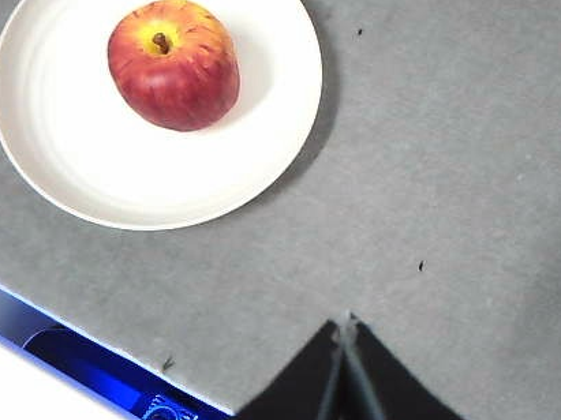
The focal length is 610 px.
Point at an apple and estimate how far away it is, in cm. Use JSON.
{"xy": [174, 72], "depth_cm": 33.5}
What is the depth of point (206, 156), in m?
0.388
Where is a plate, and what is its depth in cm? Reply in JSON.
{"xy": [116, 169], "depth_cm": 38.3}
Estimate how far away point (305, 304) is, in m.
0.374
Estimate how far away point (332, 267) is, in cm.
38.0
